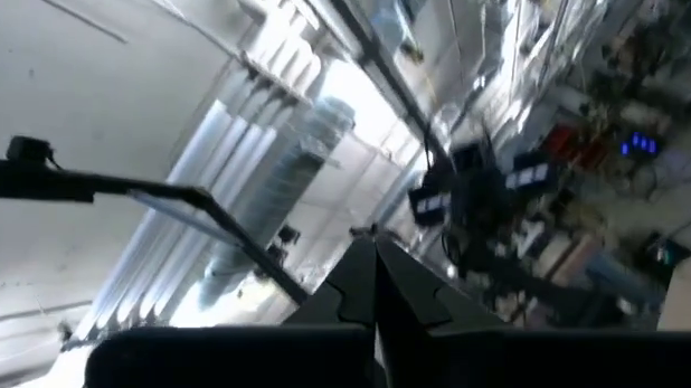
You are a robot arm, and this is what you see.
From this vantage point, how far off is the thin black rod at (119, 191)? The camera is 0.80 meters from the thin black rod at (119, 191).
The surface at (339, 41) is how far from the camera? Looks like 2.00 meters.
What's the distance from my viewpoint to the surface at (79, 219)? It's roughly 2.41 meters from the lens.
Estimate how far from the lens the surface at (305, 114) is. Close to 2.67 meters.
How far from the camera would you say the surface at (26, 226) is? Maybe 2.16 meters.
